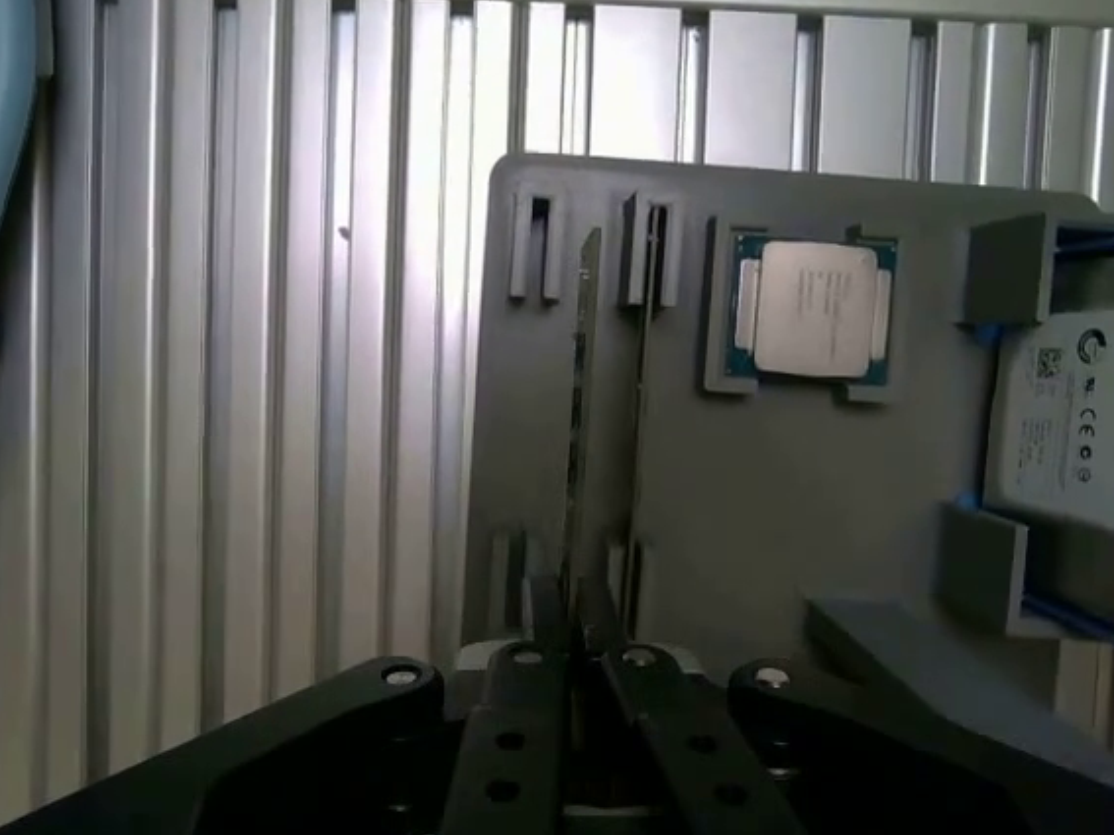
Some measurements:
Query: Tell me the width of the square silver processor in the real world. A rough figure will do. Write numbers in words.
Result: Two inches.
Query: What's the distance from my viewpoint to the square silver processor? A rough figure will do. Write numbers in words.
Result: Ten inches.
